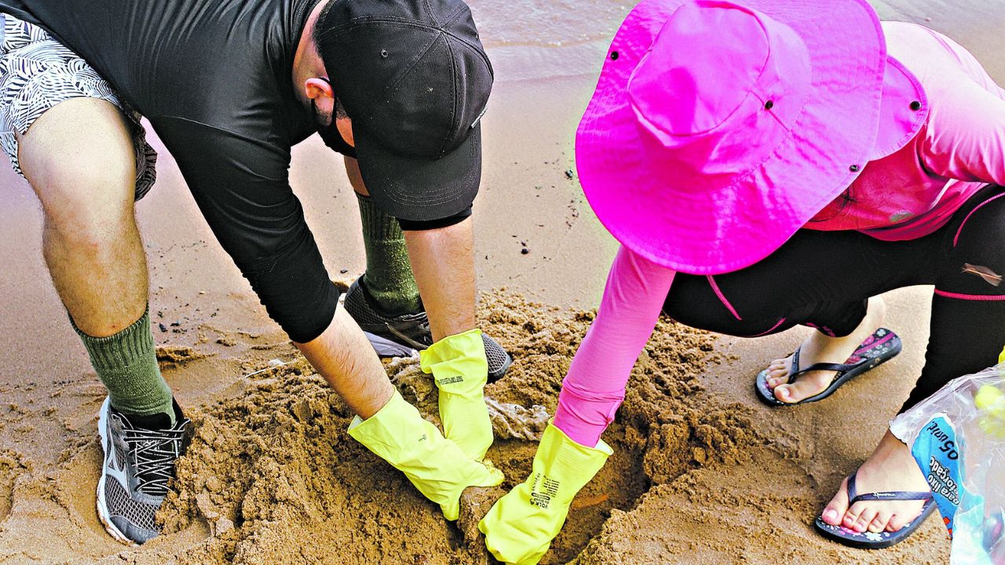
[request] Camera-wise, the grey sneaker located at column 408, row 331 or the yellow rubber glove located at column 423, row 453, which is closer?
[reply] Going with the yellow rubber glove.
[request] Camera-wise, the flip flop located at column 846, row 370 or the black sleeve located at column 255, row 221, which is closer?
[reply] Going with the black sleeve.
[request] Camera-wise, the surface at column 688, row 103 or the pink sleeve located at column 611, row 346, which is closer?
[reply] Going with the surface at column 688, row 103.
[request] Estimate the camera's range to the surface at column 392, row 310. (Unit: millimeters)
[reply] Approximately 1701 millimeters.
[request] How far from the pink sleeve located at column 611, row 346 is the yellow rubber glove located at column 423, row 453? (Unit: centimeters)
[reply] 27.3 centimeters
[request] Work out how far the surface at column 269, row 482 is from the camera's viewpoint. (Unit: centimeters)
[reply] 140.8 centimeters, roughly.
